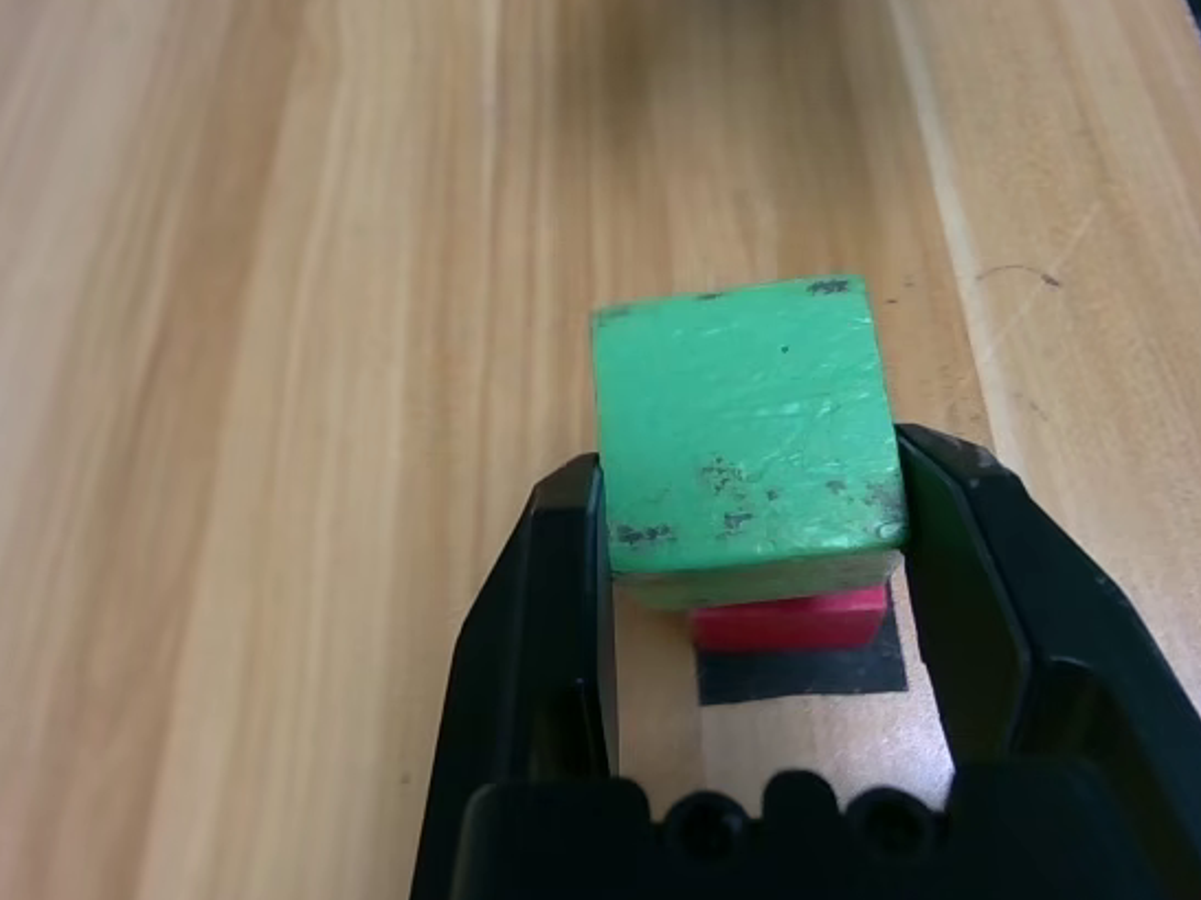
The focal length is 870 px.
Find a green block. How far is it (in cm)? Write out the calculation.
Location: (747, 433)
Endpoints: (603, 464), (892, 425)
Apparent size = sqrt((892 - 603)^2 + (464 - 425)^2) = 292 px
Physical size: about 3.8 cm
Depth = focal length * physical size / apparent size = 870 * 3.8 / 292 = 11.3 cm
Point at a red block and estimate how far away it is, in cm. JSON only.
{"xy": [828, 620], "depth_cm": 17.1}
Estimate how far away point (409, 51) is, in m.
0.311
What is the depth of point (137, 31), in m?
0.332
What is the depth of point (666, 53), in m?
0.296
